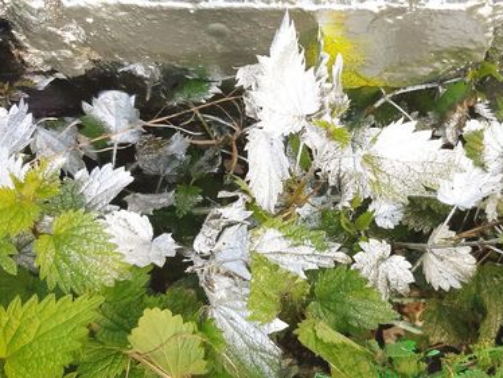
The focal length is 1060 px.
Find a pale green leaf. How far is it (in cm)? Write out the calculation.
Location: (78, 254)
Edge pixels: (42, 234), (120, 277)
Apparent size = sqrt((120 - 42)**2 + (277 - 234)**2) = 89 px
Real size ~ 5.3 cm
Depth = focal length * real size / apparent size = 1060 * 5.3 / 89 = 63.1 cm
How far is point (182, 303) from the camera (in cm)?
68.9
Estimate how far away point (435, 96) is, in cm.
75.7
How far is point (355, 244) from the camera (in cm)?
72.3
